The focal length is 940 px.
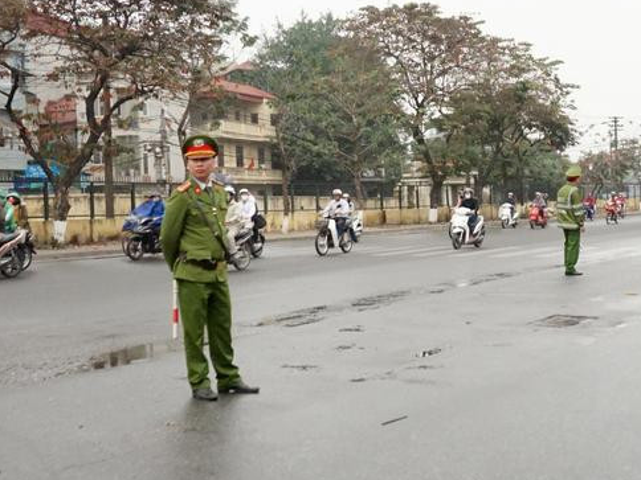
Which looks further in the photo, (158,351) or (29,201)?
(29,201)

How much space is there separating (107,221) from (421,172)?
31981mm

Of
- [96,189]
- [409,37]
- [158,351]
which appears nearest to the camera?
[158,351]

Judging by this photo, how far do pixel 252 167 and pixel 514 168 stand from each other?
1625cm

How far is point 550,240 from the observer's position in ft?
86.7

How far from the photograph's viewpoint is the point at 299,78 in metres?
56.6

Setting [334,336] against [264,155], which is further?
[264,155]

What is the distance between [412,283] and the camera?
13616mm

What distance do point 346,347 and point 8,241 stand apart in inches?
414

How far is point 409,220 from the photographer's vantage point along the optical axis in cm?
4655

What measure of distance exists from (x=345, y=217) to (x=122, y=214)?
1205 centimetres

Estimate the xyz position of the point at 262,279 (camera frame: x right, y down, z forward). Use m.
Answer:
(-0.88, 0.62, 15.19)

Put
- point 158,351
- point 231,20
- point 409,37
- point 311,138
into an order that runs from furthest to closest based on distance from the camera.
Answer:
point 311,138
point 409,37
point 231,20
point 158,351

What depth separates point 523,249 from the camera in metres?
21.9

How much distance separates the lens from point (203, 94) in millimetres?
29421

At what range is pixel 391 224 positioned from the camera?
44.9 m

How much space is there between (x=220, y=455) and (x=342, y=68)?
3669cm

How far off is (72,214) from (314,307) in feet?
65.0

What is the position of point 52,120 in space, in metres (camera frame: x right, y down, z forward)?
(-7.50, -3.40, 27.61)

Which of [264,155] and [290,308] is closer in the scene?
[290,308]

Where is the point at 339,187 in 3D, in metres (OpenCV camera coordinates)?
(1.18, -3.09, 54.75)

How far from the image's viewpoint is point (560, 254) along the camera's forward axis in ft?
62.6

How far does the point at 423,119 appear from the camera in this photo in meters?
42.3
